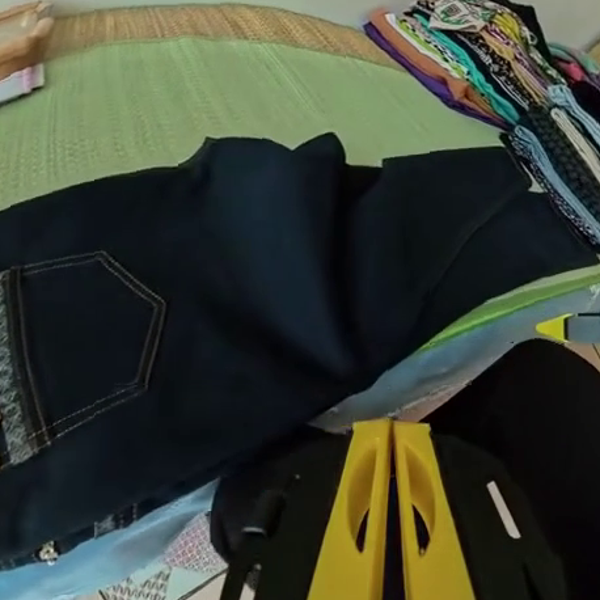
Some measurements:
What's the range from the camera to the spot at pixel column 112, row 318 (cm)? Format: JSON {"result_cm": 30.6}
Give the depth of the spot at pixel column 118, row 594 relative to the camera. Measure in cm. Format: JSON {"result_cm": 64.3}
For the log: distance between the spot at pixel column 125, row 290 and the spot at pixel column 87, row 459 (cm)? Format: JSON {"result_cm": 14.8}
